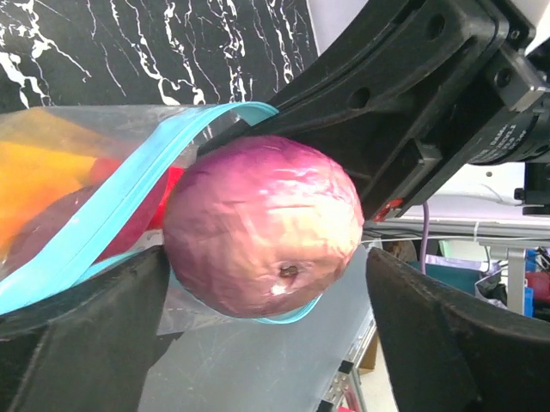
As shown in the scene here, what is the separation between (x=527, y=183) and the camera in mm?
428

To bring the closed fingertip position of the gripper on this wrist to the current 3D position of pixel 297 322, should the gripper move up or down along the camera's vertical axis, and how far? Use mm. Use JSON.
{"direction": "down", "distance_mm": 193}

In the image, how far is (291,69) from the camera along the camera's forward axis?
64.2cm

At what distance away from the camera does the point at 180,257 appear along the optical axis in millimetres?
131

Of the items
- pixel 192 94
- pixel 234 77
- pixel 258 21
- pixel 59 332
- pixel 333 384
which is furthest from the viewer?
pixel 333 384

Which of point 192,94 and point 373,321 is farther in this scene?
point 373,321

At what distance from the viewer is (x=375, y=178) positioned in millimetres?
169

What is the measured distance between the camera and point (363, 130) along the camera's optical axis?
0.160 meters

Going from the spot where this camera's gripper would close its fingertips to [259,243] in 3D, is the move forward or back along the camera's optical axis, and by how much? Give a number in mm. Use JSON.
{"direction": "back", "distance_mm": 28}

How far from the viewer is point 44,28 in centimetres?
32.4

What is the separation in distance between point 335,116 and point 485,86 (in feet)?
0.168

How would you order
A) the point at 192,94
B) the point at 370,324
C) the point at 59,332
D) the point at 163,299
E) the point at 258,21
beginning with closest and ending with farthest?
the point at 59,332
the point at 163,299
the point at 192,94
the point at 258,21
the point at 370,324

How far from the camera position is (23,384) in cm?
6.2

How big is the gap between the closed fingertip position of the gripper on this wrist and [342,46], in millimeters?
89

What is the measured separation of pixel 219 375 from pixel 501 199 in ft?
1.407

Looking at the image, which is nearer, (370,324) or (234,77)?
(234,77)

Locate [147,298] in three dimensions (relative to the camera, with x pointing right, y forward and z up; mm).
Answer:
(-43, 123, -31)

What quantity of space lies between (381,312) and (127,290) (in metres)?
0.083

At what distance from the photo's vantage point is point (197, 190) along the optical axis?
5.06 inches

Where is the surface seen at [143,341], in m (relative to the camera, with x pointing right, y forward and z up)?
(-0.043, 0.120, -0.044)

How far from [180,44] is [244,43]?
0.125 m

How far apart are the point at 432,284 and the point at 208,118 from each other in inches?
3.67

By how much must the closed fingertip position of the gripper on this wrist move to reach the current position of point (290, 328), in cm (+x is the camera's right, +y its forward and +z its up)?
(3.0, 50.6, -19.7)

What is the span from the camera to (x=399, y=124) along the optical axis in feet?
0.484

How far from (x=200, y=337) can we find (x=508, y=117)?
0.445 metres

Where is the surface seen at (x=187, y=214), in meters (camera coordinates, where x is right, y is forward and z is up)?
(-0.030, 0.128, -0.003)

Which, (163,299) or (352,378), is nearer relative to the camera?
(163,299)
